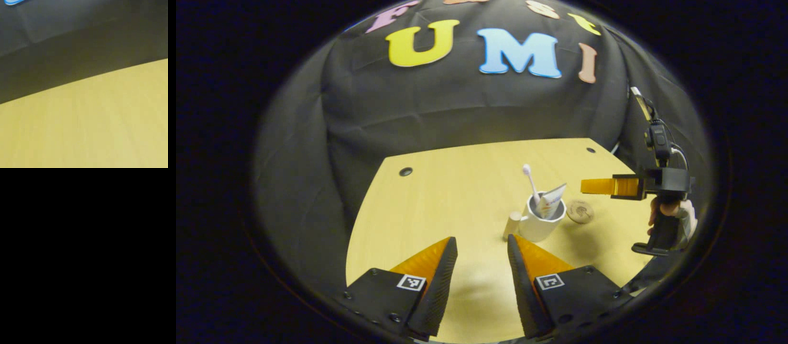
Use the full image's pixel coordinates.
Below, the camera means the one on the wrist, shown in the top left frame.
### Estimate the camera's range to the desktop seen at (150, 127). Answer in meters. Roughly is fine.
The desktop seen at (150, 127) has a depth from the camera of 0.35 m.

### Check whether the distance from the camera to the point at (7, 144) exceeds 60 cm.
no

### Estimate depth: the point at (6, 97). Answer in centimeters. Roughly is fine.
The z-distance from the camera to the point at (6, 97) is 64 cm.

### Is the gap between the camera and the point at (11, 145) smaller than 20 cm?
no

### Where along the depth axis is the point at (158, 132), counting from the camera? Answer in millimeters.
In camera coordinates, the point at (158, 132) has a depth of 334 mm.

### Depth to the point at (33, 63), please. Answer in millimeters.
The estimated depth of the point at (33, 63) from the camera is 583 mm.

